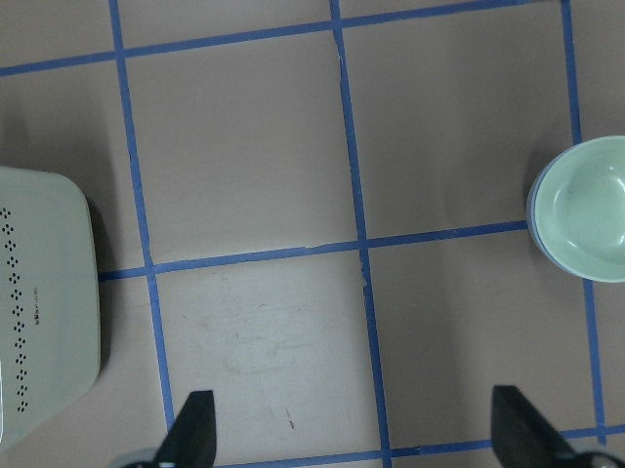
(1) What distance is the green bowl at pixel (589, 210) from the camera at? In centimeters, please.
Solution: Depth: 47.8 centimeters.
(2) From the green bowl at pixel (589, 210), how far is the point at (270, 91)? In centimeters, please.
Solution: About 35.7 centimeters apart.
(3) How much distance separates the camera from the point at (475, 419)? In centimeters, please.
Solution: I'd estimate 51.7 centimeters.
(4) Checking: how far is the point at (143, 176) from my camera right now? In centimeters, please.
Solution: It's roughly 49.6 centimeters from the lens.
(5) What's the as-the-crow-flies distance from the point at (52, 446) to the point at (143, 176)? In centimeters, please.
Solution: approx 34.1 centimeters
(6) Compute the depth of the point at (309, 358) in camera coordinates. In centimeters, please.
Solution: 51.4 centimeters.
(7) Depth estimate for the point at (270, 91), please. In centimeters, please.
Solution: It's about 48.1 centimeters away.
